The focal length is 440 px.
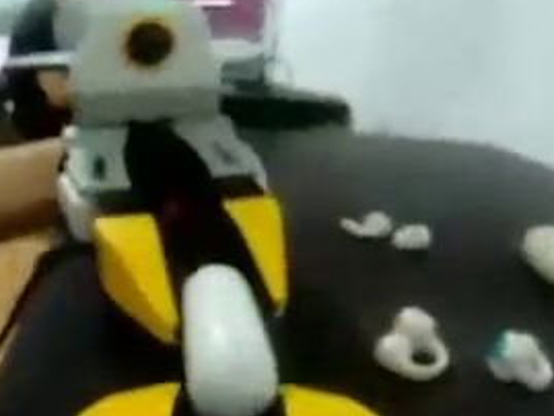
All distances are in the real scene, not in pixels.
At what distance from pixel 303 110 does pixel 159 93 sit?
1145mm

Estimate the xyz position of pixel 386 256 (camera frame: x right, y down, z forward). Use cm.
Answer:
(6.5, 2.9, 25.5)

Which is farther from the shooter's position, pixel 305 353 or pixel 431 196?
pixel 431 196

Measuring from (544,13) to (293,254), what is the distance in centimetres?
68.2

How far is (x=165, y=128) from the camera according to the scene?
0.684ft

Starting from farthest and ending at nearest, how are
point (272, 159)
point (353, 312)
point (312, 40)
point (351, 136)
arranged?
point (312, 40) → point (351, 136) → point (272, 159) → point (353, 312)

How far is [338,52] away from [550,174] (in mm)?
952

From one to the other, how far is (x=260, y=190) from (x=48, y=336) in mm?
106

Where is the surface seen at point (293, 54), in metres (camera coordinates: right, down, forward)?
(0.077, -0.635, 1.742)

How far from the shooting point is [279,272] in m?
0.137

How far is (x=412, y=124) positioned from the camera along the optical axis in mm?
1042

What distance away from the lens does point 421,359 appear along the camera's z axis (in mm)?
160

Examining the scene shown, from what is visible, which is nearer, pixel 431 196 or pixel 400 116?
pixel 431 196

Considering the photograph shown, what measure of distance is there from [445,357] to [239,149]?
128 millimetres

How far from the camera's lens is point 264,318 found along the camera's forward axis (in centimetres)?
13.0

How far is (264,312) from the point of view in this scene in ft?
0.428

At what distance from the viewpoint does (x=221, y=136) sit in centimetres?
20.8

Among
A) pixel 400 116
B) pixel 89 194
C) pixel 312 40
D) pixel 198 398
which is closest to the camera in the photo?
pixel 198 398

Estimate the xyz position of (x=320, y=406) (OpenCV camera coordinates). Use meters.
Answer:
(0.011, 0.047, 0.095)

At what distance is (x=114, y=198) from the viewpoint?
16.1 centimetres

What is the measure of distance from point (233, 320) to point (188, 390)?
2.2cm

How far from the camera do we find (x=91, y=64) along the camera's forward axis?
0.604 ft

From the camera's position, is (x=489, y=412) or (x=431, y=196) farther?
(x=431, y=196)
